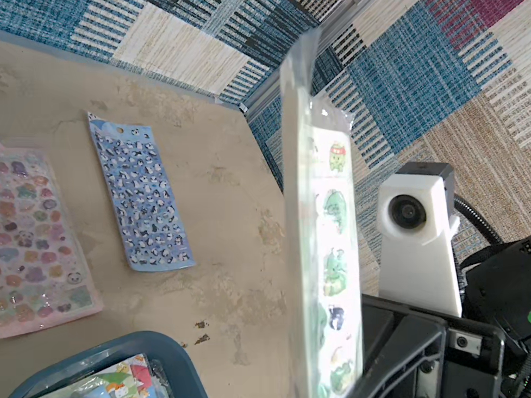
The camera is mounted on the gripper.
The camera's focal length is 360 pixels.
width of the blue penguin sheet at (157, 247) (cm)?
~8 cm
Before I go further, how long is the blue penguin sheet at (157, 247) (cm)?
~21 cm
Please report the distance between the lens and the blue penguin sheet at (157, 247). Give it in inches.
~19 in
